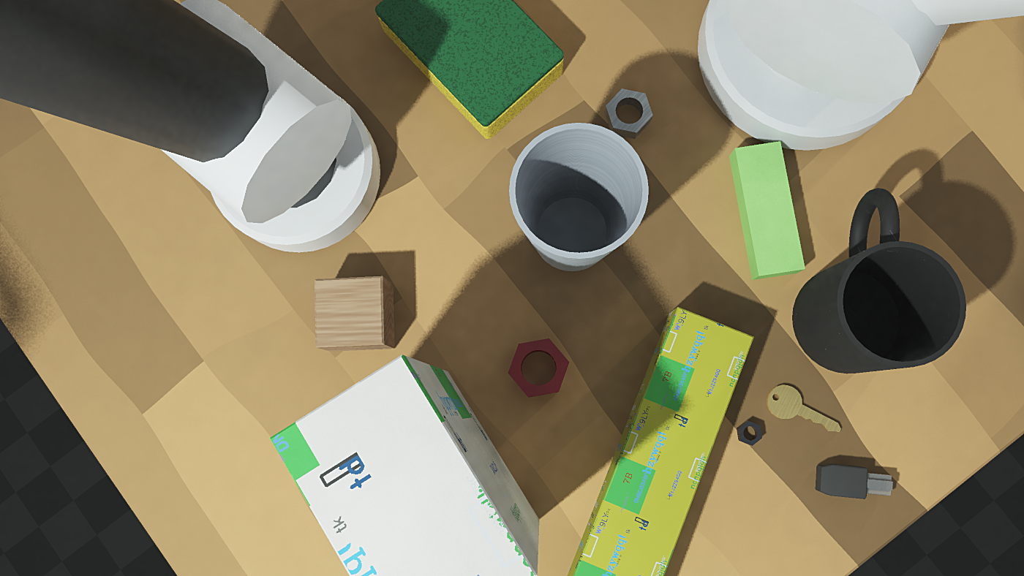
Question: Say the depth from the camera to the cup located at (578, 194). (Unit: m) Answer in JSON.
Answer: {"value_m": 0.560}

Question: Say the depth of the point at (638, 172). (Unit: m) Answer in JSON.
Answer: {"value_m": 0.458}

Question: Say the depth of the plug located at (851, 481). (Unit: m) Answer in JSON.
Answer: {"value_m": 0.531}

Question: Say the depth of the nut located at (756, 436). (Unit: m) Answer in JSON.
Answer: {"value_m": 0.543}

